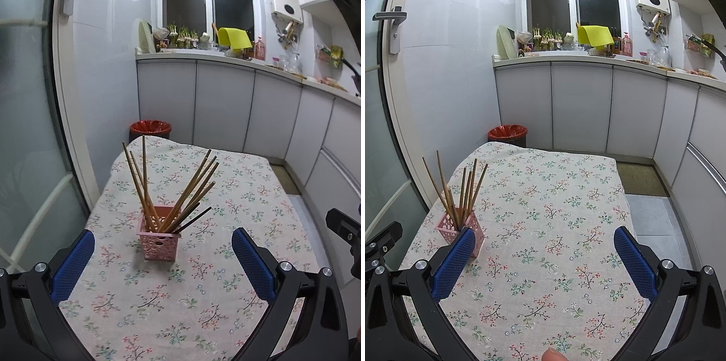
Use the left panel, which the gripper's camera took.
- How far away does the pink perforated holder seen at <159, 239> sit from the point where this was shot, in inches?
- 11.1 in
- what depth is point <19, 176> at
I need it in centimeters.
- 19.4 cm
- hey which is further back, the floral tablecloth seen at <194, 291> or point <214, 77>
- point <214, 77>
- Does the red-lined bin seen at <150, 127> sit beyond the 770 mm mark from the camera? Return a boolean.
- true
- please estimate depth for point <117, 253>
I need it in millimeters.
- 335 mm
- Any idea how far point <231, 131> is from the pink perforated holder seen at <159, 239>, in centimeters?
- 108.3 cm
